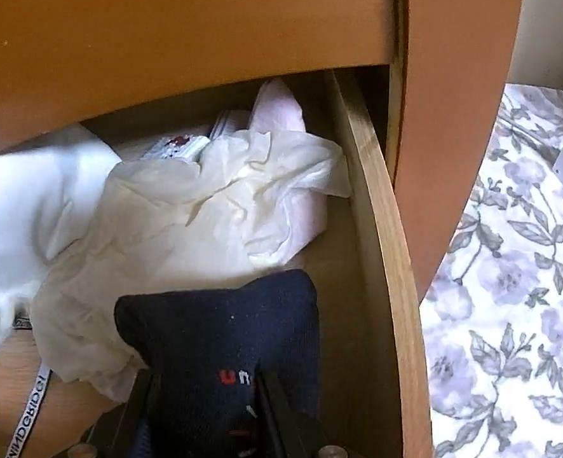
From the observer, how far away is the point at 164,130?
0.28m

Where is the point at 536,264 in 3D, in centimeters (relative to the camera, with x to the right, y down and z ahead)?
(28.4, 2.8, 36.0)

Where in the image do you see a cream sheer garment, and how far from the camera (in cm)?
(195, 224), 18.1 cm

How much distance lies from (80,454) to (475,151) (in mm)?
186

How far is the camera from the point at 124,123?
10.80 inches

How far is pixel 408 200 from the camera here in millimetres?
194

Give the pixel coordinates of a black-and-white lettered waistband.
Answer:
(23, 420)

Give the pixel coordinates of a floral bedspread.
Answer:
(544, 338)

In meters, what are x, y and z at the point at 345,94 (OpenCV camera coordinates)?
(0.033, -0.065, 0.180)

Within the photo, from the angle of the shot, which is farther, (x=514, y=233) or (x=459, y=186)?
(x=514, y=233)

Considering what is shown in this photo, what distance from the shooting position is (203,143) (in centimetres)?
21.3

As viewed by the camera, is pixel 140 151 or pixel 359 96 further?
pixel 140 151

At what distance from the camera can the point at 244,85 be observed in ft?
0.83

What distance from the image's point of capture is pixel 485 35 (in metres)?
0.11

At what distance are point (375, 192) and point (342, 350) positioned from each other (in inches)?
3.02

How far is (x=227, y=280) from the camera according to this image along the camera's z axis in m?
0.18

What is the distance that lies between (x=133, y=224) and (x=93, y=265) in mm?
31

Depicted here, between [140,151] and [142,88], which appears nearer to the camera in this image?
[142,88]

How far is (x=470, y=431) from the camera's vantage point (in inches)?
11.28

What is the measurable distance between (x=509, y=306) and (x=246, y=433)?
1.133 ft
